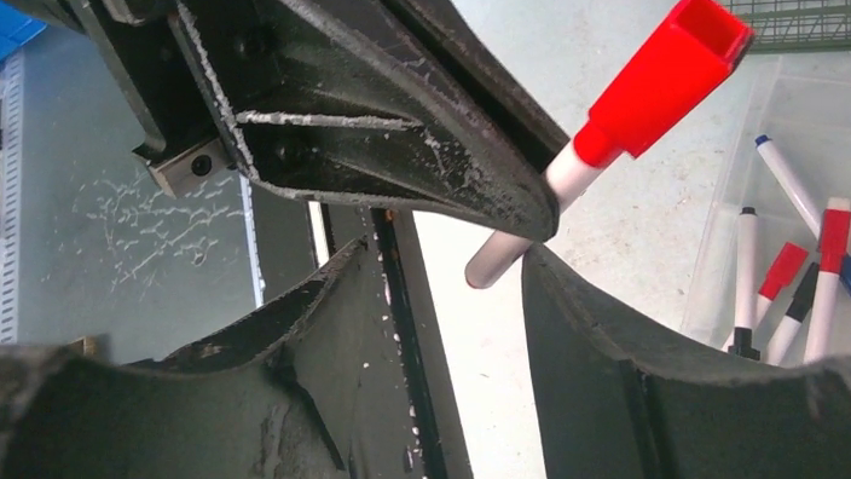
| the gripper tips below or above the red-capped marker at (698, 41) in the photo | below |
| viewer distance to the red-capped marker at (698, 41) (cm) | 7.4 |
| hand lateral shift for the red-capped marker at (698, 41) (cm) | right: 3.7 |
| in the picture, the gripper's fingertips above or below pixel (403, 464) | above |
